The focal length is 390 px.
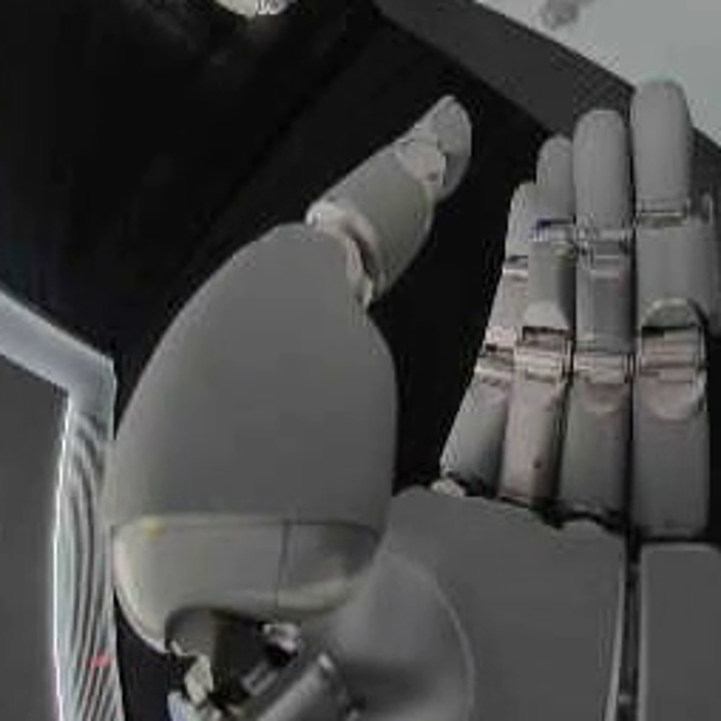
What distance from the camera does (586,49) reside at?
215 mm

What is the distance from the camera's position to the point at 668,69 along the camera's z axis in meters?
0.153

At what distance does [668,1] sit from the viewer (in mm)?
119

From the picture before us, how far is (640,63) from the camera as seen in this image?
0.172 metres

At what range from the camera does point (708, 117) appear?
0.145 meters

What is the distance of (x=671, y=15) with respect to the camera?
0.124 metres

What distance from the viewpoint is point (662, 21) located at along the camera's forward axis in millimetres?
132
